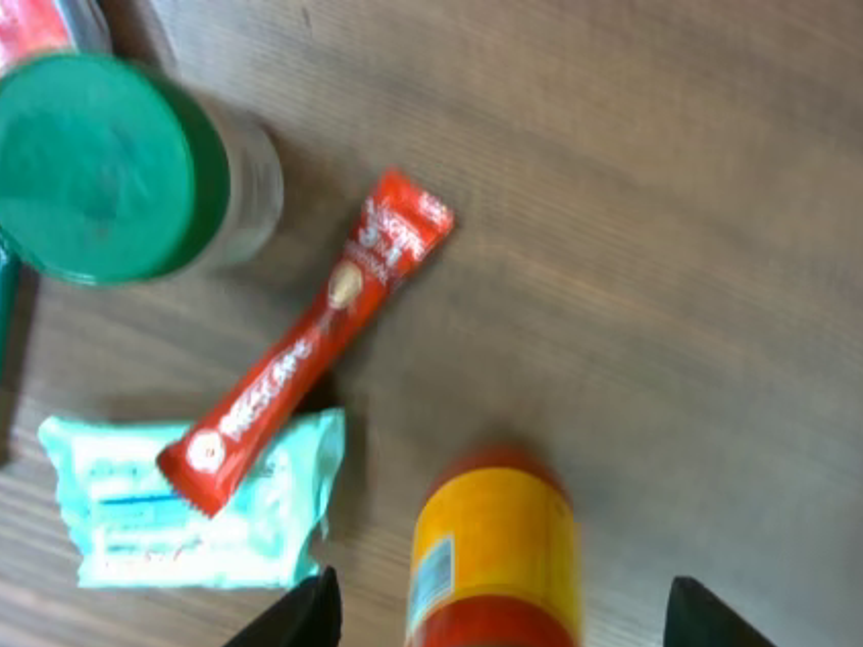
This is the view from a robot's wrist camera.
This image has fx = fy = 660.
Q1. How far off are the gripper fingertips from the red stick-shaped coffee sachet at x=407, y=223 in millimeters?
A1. 198

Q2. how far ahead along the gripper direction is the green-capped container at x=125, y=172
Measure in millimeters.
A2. 121

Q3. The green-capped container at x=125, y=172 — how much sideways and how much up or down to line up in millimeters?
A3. 108 to the left, 43 up

